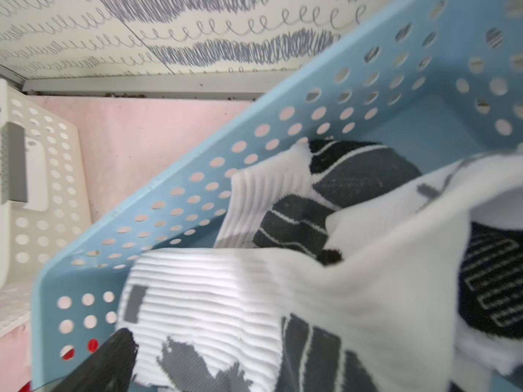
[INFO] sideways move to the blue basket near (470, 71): 11.4 cm to the right
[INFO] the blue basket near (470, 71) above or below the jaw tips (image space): above
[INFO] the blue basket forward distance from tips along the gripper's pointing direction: 8.0 cm
